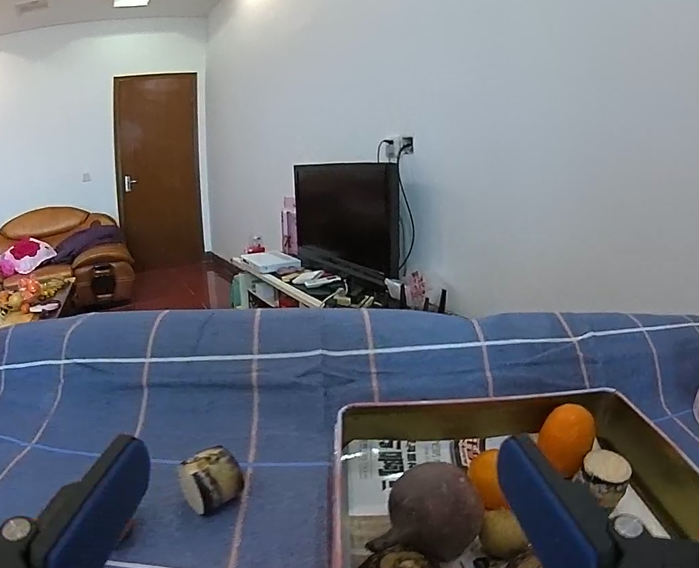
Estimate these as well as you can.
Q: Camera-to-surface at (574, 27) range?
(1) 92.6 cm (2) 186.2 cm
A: (1)
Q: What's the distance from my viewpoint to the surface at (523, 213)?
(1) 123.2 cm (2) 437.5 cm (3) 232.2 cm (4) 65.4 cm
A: (1)
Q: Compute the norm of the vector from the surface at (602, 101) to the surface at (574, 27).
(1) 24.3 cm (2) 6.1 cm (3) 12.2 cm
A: (1)
